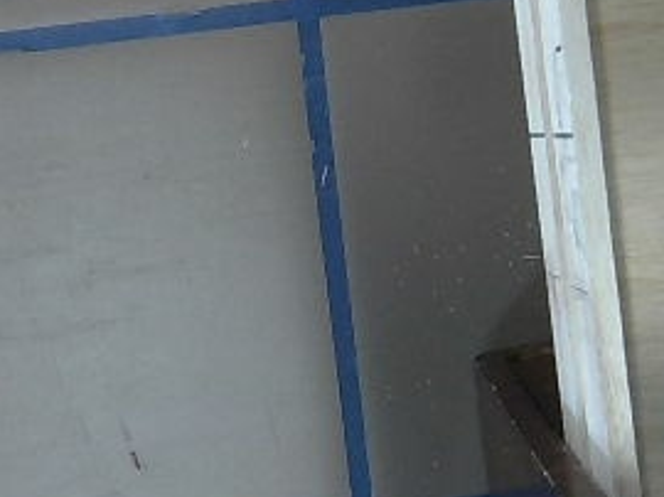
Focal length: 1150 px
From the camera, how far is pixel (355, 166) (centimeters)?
51.0 centimeters.

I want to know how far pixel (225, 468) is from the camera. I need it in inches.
20.9 inches.

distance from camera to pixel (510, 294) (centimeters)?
52.3 centimeters.

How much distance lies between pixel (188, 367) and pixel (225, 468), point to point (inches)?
2.0 inches.

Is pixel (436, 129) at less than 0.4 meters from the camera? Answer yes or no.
No.

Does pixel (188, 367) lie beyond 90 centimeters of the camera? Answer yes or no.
No.

